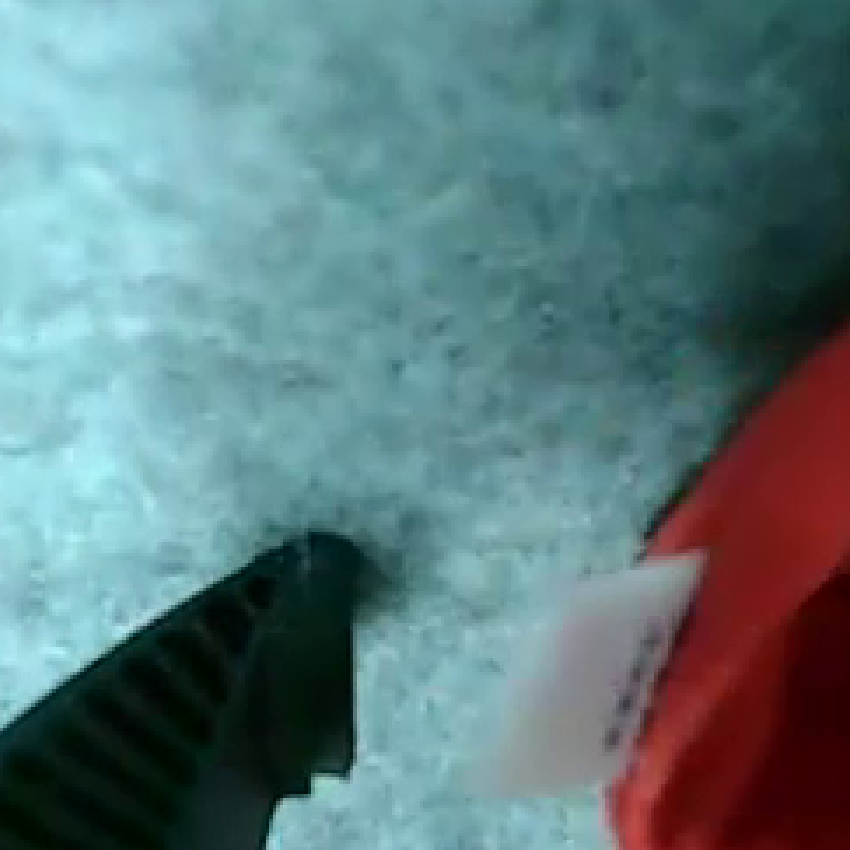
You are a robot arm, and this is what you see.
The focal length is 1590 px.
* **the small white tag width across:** 0.4 inches
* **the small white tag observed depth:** 5.4 inches
